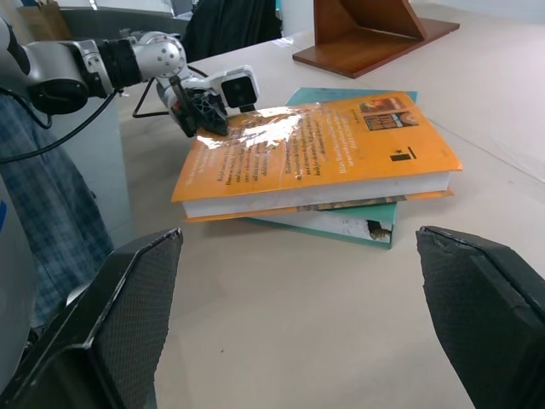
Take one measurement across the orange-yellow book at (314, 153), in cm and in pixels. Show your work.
Real span ≈ 24.5 cm
Edge pixels: (182, 169), (442, 139)
Span in the image = √((442 - 182)² + (169 - 139)²) = 262 px
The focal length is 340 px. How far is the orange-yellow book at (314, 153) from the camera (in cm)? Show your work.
Distance = focal length · real span / span in the image = 340 · 24.5 / 262 = 31.8 cm
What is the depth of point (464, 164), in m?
0.339
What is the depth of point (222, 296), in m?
0.268
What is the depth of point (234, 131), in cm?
37.3
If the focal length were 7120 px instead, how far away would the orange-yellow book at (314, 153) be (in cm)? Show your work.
Distance = focal length · real span / span in the image = 7120 · 24.5 / 262 = 665.8 cm
